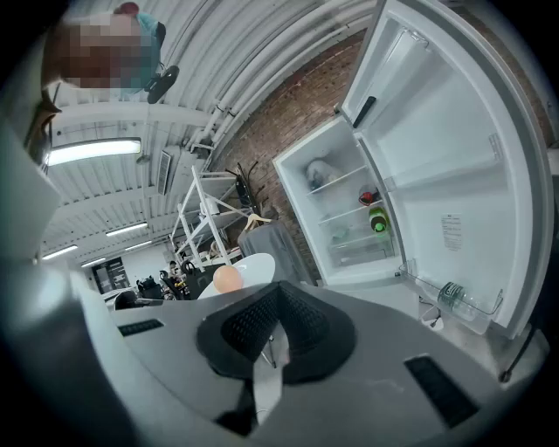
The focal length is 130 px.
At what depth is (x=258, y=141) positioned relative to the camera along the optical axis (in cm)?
142.0

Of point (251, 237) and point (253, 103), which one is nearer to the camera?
point (251, 237)

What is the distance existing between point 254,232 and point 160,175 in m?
2.086

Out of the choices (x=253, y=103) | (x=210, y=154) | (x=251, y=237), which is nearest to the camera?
(x=251, y=237)

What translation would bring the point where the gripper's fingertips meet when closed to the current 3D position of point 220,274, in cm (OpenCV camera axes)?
(-7.7, 2.4, 6.3)

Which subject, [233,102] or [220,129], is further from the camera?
[220,129]

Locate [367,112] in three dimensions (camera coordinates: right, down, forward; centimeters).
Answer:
(23.6, -29.3, 25.8)

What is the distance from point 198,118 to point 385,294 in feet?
7.542

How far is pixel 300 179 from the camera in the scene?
849mm

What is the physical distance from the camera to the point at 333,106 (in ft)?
2.865

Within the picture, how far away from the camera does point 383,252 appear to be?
60.7 centimetres

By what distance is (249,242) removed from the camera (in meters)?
1.066

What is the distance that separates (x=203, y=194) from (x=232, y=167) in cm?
81.3

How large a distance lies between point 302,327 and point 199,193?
137.7 cm

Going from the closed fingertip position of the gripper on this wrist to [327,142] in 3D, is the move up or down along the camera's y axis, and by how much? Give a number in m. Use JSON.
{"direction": "up", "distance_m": 0.486}

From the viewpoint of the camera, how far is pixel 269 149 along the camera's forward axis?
1.363m

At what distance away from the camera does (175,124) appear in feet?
4.053

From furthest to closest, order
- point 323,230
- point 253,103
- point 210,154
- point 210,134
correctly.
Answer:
point 210,154 > point 210,134 > point 253,103 > point 323,230

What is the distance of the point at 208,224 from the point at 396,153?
167.3 cm

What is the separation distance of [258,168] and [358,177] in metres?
1.102

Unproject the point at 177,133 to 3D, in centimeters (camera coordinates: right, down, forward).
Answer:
(-143.3, -122.6, 137.5)

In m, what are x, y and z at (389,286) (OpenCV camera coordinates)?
(0.502, 0.304, 0.462)

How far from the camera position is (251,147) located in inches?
58.76

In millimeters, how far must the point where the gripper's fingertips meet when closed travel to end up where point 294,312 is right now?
32

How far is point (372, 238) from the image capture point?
0.664 m

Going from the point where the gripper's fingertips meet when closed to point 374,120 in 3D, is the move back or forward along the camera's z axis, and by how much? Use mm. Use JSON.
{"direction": "forward", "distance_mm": 188}

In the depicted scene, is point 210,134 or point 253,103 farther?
point 210,134
